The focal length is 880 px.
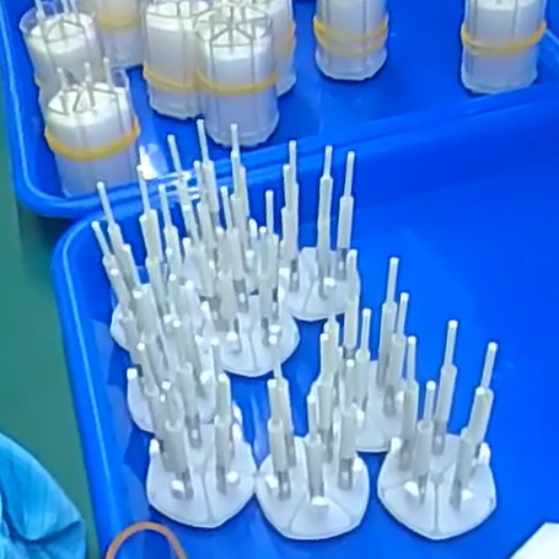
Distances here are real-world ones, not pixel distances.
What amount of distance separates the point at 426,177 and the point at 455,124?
29 mm

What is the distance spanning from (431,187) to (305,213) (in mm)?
64

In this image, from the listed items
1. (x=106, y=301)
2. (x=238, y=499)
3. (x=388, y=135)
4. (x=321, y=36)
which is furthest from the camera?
(x=321, y=36)

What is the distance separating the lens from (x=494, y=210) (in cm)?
44.2

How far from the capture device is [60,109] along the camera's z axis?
397mm

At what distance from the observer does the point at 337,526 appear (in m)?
0.30

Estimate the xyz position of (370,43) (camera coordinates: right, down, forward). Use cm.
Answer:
(5.0, -13.0, 48.6)

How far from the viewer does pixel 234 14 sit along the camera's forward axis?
44.1 centimetres

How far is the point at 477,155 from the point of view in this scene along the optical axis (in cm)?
43.4

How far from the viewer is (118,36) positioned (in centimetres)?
50.5

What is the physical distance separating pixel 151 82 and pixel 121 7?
5.4 centimetres

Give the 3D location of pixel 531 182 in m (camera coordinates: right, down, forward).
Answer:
(0.124, -0.048, 0.442)

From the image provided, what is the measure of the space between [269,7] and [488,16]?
0.11m

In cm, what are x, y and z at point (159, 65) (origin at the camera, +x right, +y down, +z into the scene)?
(-6.4, -11.3, 46.2)

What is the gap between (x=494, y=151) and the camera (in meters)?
0.44

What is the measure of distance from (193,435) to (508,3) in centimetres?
27.2

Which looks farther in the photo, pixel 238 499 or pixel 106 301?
pixel 106 301

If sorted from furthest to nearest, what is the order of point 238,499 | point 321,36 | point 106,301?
point 321,36 → point 106,301 → point 238,499

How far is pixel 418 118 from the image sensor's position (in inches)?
16.96

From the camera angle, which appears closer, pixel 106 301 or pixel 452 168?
pixel 106 301

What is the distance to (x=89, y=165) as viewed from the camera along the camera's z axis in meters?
0.42

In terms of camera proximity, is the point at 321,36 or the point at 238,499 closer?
the point at 238,499

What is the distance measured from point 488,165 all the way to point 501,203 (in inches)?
0.80
